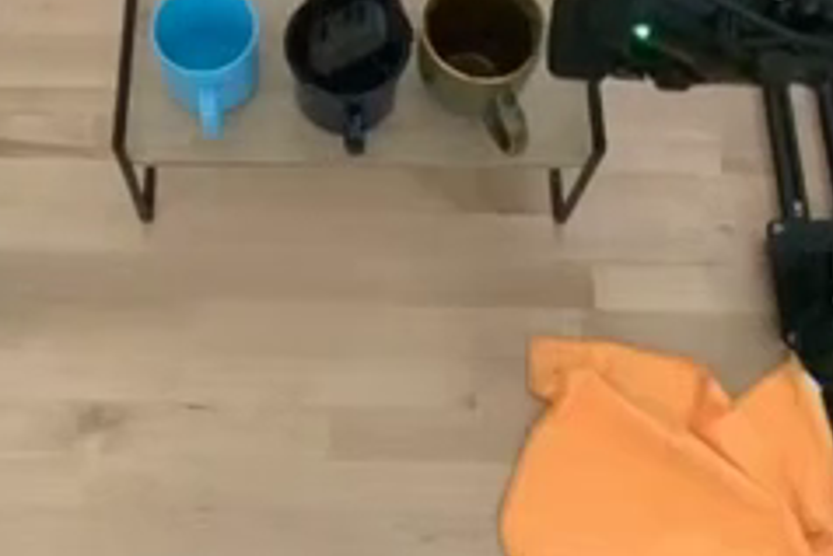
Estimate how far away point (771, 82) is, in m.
0.694
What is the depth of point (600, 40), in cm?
78.1
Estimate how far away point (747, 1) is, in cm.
66.3
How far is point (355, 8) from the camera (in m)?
0.759
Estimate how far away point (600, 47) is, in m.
0.782
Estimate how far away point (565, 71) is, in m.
0.783
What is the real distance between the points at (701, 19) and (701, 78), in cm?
8.7
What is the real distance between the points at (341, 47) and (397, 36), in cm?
11.7
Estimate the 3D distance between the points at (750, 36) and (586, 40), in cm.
13.8
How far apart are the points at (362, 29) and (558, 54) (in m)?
0.144
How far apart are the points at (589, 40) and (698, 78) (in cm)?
7.8
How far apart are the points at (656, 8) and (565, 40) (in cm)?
11.5
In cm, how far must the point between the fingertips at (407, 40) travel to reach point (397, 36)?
1.6
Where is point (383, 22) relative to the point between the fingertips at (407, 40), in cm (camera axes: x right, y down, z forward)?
-2.4, -0.4, -10.7
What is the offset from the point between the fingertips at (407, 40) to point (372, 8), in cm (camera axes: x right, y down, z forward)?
-3.2, -1.3, -11.2
